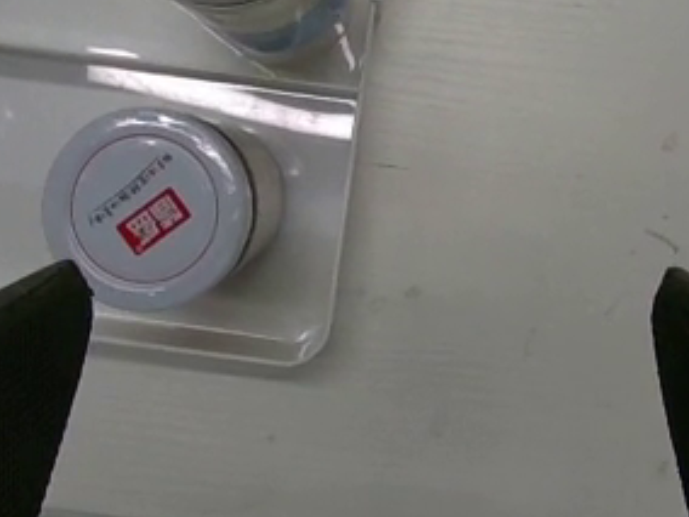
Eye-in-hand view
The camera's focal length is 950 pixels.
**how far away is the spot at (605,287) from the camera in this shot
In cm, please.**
The depth is 37.9 cm.

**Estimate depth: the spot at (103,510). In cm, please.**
Depth: 40.0 cm.

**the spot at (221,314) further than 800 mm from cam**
no

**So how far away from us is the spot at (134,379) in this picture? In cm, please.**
Its depth is about 39.4 cm.

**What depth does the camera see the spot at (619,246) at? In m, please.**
I'd estimate 0.377 m.

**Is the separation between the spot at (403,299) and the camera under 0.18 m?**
no

